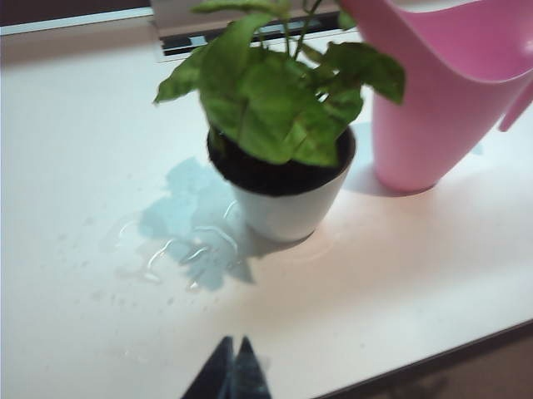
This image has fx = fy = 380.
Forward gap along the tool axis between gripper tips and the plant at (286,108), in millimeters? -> 140 millimeters.
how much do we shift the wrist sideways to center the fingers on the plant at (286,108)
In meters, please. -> 0.015 meters to the right.
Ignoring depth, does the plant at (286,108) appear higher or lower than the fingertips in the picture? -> Higher.
